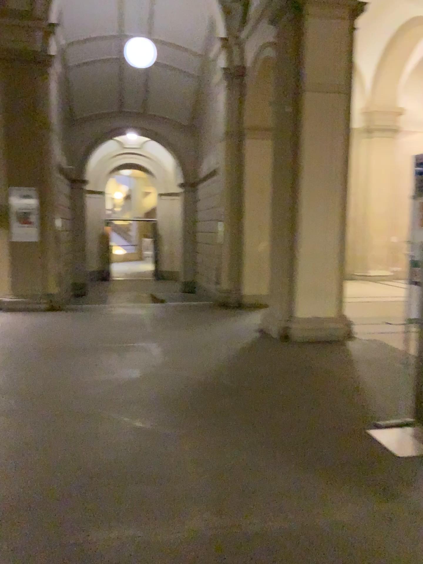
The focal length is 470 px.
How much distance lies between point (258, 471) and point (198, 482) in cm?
37

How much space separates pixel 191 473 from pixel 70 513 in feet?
2.30

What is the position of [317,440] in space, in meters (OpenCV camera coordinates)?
(0.72, 1.11, 3.16)

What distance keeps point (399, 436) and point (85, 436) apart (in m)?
2.06

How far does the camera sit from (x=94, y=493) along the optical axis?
8.17ft

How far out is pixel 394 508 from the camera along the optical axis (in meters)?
2.40

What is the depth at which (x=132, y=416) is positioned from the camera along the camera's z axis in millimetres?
3506

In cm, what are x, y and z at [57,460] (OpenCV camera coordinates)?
(-92, 111, 283)

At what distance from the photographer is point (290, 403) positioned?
3822 millimetres

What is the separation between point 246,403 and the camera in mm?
3816

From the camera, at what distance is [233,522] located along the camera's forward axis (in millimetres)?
2270

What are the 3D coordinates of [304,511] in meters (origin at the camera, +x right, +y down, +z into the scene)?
(0.47, 1.18, 2.37)

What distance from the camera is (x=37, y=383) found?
4195mm

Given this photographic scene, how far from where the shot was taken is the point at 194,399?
3904 mm

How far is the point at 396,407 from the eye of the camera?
3.77m
